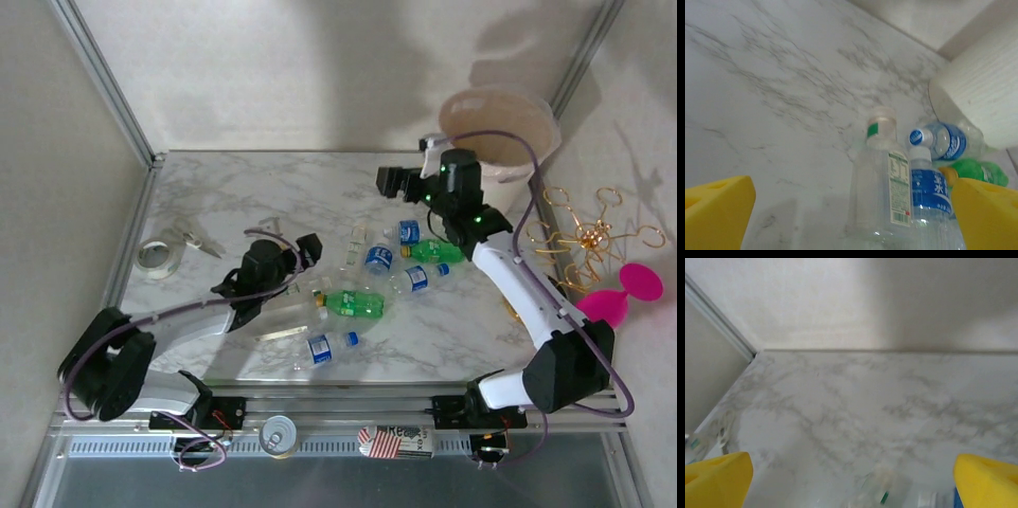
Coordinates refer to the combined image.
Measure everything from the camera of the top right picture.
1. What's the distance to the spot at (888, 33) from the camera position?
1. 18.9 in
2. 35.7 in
1.
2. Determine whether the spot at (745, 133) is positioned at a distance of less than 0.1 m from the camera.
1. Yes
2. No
2.
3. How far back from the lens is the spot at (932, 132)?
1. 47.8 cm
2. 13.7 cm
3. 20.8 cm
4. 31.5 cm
4.
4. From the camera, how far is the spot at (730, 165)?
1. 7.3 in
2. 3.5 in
1.
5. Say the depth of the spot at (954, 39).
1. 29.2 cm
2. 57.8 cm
2.
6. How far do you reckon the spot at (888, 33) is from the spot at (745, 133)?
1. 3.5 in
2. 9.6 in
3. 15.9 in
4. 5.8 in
3.
